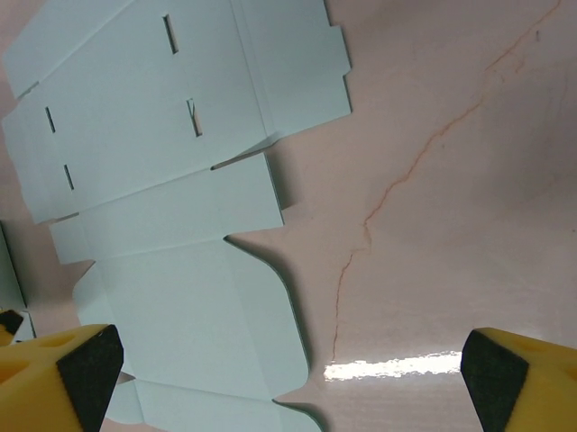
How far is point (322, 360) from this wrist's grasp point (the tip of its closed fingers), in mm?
100

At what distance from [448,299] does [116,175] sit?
0.216m

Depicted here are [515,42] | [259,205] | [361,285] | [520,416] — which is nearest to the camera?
[520,416]

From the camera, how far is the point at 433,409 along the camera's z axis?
157mm

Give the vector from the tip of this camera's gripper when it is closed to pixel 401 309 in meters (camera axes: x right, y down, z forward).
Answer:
(0.049, 0.007, 0.060)

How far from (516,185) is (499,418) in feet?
0.254

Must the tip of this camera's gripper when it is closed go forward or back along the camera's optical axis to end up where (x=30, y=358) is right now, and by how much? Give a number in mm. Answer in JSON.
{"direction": "back", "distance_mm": 22}

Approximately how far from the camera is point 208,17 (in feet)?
0.570

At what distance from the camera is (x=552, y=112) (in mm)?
113

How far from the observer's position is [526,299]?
0.420ft

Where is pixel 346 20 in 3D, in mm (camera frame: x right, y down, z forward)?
(24, -78, 140)

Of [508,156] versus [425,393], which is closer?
[508,156]

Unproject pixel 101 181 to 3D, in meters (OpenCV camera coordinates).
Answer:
(-0.133, -0.025, 0.253)

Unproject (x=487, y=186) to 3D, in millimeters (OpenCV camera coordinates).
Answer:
(72, -11, 127)

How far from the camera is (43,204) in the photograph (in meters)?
0.307

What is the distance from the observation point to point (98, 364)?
8.5 centimetres

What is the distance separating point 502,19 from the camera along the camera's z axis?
11.4cm

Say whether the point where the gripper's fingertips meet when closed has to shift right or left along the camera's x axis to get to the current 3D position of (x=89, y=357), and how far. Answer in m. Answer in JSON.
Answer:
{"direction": "left", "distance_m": 0.047}

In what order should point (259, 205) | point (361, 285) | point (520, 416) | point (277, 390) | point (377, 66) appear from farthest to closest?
point (277, 390) → point (259, 205) → point (361, 285) → point (377, 66) → point (520, 416)

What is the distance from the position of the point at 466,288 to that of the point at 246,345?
5.06 inches

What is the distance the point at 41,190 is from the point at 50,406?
0.961ft

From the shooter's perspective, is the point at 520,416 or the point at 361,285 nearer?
the point at 520,416

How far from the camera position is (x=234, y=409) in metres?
0.230

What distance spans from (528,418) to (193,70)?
191 millimetres

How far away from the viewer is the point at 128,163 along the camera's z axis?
23.2 centimetres

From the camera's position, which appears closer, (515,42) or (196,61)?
(515,42)

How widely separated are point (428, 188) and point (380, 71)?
4.9cm
